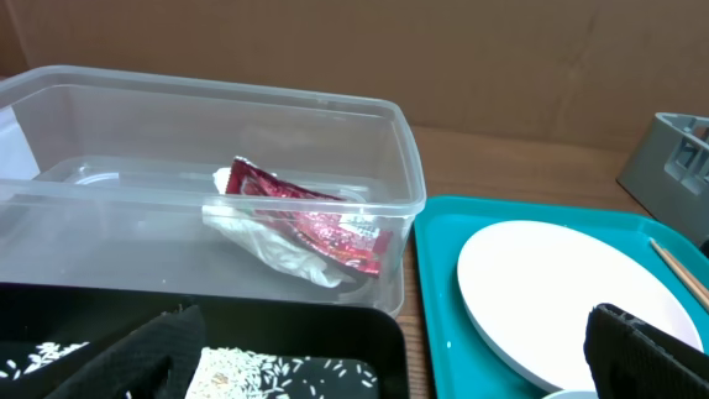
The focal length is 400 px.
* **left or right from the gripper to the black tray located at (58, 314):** left
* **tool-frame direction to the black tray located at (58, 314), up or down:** down
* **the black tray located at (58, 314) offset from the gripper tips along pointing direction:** 10.4 cm
